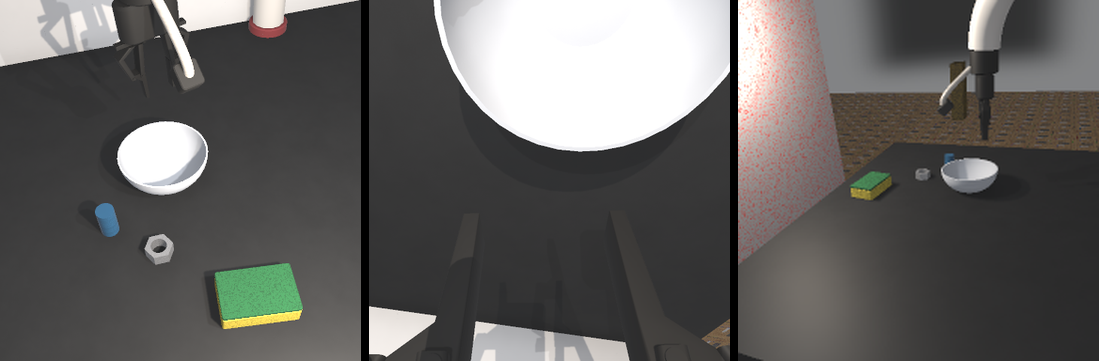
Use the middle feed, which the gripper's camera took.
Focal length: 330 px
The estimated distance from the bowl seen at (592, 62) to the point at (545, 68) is 3.2 cm.
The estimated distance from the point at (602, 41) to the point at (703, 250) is 26.7 cm.
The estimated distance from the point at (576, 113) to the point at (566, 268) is 22.4 cm.
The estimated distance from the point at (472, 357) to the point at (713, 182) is 36.8 cm.
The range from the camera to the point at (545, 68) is 22.1 cm.
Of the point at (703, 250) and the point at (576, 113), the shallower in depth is the point at (576, 113).
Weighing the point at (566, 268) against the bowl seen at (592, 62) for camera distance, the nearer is the bowl seen at (592, 62).
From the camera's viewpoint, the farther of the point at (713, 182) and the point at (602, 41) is the point at (713, 182).
